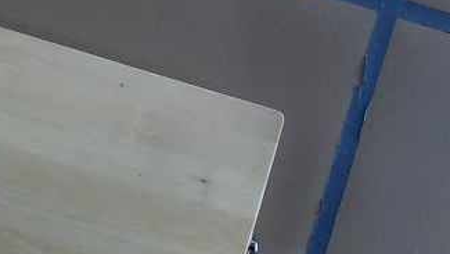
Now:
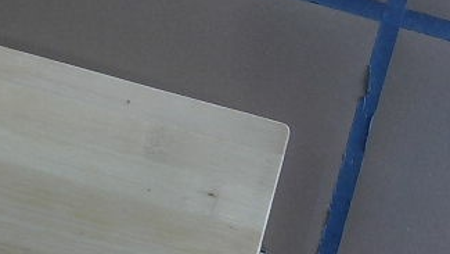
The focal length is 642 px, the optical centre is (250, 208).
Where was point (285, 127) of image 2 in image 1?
[280, 114]
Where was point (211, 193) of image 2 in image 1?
[203, 179]
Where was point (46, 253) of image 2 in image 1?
[35, 236]
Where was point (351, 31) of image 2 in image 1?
[348, 20]
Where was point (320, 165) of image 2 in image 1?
[314, 155]
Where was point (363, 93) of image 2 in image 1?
[359, 83]
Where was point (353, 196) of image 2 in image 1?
[346, 186]
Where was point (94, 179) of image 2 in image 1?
[86, 162]
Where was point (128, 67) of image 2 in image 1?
[122, 50]
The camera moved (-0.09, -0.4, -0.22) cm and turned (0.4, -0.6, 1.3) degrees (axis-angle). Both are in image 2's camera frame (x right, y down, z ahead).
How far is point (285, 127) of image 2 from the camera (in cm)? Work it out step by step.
In image 1: (280, 114)
Lens distortion: small
With the camera's turn undone = (280, 114) rotated by (-0.4, 0.6, -1.3) degrees = (285, 118)
Parallax in y = 118 − 127 = -9 px, too small to triangulate
Depth ≈ 31.7 cm
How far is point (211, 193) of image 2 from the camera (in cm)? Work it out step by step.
In image 1: (203, 179)
Lens distortion: small
With the camera's turn undone = (203, 179) rotated by (-0.4, 0.6, -1.3) degrees = (209, 185)
Parallax in y = 185 − 193 = -8 px, too small to triangulate
Depth ≈ 31.2 cm
